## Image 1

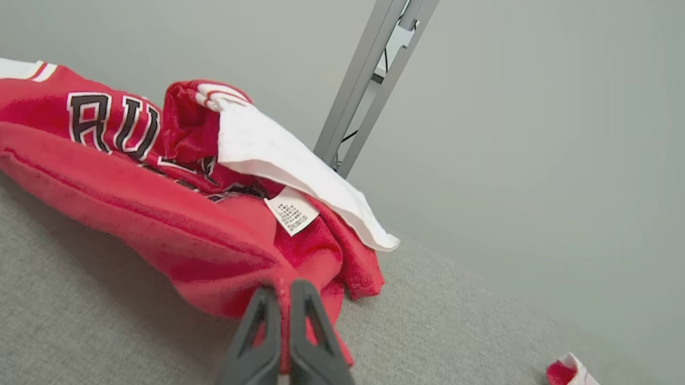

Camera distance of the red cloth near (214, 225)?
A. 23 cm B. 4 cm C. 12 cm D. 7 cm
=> C
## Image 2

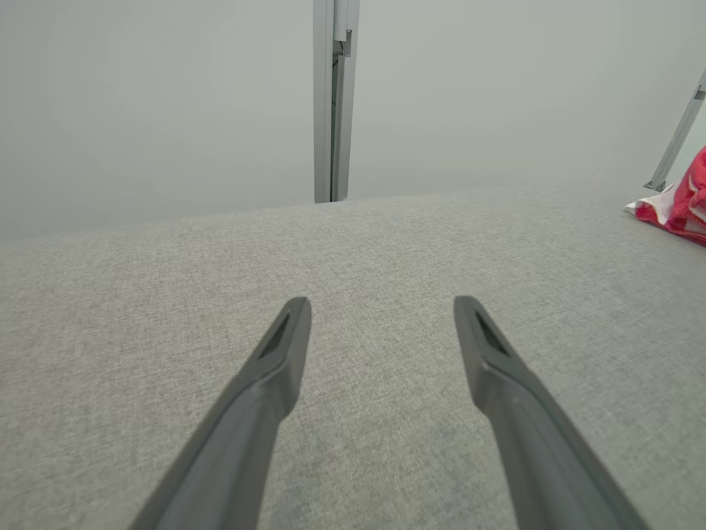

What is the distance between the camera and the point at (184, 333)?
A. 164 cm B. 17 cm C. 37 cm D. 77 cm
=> B
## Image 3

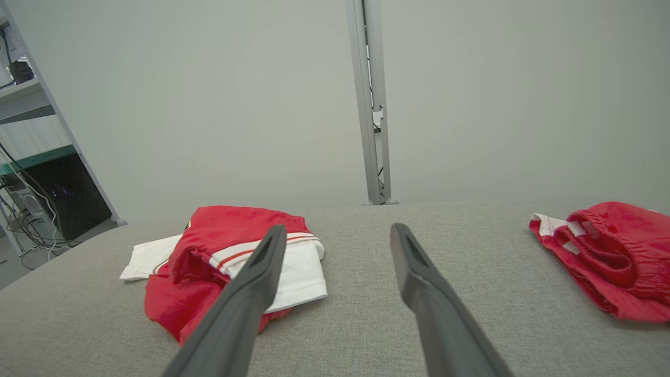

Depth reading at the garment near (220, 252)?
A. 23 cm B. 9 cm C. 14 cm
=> A
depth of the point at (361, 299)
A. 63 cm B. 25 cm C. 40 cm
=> B
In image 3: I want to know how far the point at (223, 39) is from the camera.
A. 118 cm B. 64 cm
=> B
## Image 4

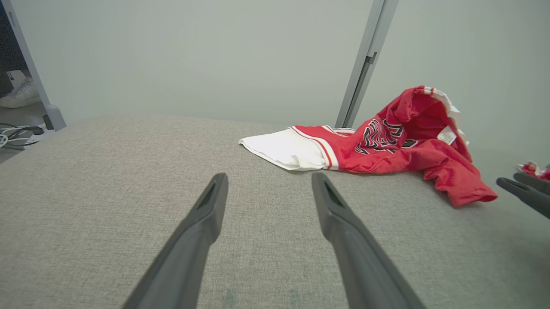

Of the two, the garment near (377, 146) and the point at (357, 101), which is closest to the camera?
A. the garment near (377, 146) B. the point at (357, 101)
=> A
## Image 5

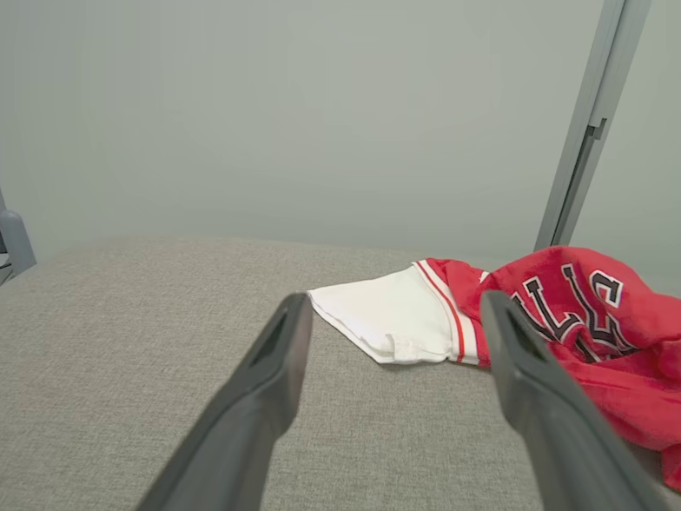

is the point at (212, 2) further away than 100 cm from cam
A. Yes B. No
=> B
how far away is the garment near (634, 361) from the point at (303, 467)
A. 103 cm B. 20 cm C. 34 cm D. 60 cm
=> B
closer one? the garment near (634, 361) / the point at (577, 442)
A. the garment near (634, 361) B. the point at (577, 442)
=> B
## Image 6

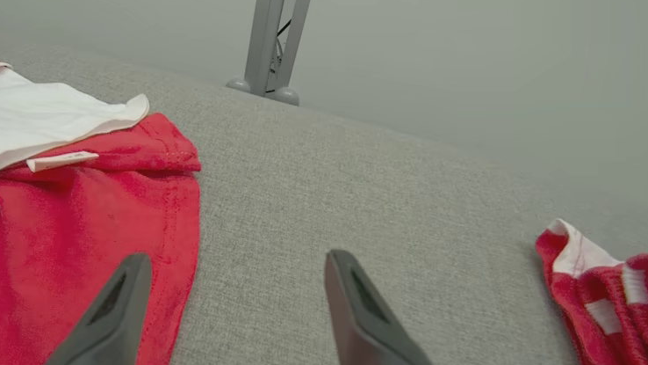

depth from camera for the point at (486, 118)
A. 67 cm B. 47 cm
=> A
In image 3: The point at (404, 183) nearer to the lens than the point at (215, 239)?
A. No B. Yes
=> A
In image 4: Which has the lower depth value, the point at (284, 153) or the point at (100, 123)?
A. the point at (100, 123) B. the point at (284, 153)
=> B
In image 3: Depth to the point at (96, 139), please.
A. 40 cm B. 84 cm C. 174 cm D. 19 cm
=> B
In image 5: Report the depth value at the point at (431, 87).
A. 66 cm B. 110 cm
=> A
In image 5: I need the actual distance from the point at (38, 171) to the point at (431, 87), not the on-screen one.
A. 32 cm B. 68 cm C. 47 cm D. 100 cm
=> B
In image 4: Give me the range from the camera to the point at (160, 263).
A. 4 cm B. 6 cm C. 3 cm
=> B
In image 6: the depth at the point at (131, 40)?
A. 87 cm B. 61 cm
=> B
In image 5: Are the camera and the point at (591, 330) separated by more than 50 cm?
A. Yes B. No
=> B
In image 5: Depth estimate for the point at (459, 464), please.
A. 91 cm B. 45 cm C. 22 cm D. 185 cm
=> C
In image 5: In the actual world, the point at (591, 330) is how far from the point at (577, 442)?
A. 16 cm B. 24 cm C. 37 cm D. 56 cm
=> B
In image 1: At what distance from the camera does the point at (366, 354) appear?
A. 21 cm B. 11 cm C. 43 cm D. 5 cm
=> A
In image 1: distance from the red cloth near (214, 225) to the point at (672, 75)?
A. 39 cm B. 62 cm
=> B
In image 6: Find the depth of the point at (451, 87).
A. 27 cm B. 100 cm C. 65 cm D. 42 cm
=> C
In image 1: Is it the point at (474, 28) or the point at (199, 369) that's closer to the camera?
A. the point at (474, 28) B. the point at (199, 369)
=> B
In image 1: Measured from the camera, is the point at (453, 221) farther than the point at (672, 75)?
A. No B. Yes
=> B
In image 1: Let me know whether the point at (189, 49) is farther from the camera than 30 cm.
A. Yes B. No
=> A
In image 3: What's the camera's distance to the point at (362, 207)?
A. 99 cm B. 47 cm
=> B
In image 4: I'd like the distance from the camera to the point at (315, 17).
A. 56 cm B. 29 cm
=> A
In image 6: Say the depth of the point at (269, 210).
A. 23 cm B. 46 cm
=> A
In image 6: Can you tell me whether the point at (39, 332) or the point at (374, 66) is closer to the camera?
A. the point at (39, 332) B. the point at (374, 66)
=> A
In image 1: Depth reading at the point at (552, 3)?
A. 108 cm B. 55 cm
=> B
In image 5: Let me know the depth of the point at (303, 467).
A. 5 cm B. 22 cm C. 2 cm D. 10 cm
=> B
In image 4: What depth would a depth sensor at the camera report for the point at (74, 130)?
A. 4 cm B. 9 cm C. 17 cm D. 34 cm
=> D
